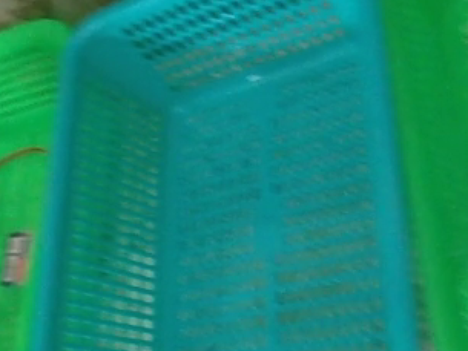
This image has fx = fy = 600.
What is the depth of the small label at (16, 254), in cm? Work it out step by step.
Real span ≈ 5.1 cm
Opposite edges: (13, 283), (19, 233)
Span in the image = √((19 − 13)² + (283 − 233)²) = 50 px
Depth = focal length × real span / span in the image = 600 × 5.1 / 50 = 61.2 cm
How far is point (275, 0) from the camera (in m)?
0.462
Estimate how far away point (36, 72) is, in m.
0.580
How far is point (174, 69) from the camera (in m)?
0.526
